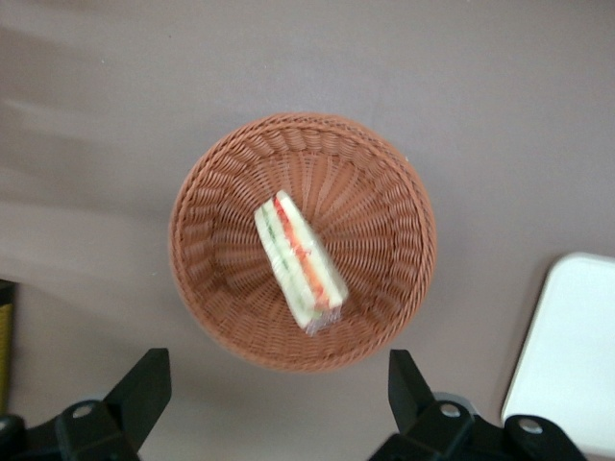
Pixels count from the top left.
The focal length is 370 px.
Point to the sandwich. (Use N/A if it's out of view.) (299, 262)
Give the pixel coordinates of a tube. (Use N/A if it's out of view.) N/A
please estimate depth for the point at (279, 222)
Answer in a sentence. Along the camera's viewing axis, the point at (279, 222) is 39.4 centimetres out.
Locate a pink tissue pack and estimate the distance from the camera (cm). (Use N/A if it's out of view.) N/A
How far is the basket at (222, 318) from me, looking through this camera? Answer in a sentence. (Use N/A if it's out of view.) As far as I can tell, the basket at (222, 318) is 44.5 centimetres from the camera.
